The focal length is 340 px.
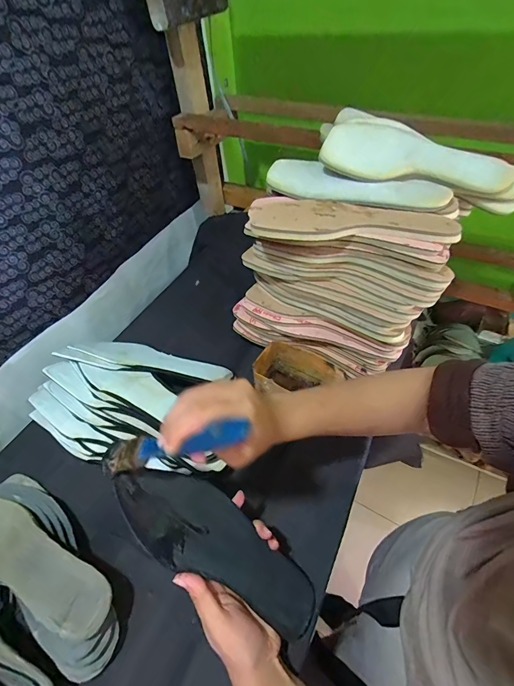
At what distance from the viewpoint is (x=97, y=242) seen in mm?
740

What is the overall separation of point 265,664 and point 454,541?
0.194 metres

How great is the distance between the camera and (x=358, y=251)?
1.348 ft

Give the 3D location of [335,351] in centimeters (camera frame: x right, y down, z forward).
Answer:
(11.8, 1.2, 50.6)

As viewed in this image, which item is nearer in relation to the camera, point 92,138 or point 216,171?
point 92,138

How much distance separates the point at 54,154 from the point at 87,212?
11.8 cm

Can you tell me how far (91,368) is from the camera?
0.506 m

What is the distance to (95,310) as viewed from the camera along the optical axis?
80.7 cm

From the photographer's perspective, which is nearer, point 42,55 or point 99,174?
point 42,55

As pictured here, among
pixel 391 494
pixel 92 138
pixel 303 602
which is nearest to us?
pixel 303 602

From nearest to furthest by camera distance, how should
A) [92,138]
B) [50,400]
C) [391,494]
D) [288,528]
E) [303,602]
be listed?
1. [303,602]
2. [288,528]
3. [50,400]
4. [92,138]
5. [391,494]

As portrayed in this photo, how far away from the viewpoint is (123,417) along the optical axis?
0.446 m

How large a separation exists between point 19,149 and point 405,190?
23.62 inches

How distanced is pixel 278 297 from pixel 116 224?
1.599ft

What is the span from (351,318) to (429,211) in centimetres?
15.9

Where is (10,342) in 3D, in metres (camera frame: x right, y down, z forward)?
(-0.474, 0.000, 0.650)

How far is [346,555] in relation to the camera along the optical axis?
1153 millimetres

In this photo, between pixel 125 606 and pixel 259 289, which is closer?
pixel 125 606

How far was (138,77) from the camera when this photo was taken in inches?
27.82

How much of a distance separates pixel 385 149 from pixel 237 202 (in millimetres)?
569

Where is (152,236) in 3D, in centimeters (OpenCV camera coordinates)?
(-27.7, -28.3, 89.8)

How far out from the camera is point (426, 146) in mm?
465

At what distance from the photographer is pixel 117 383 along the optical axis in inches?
18.84
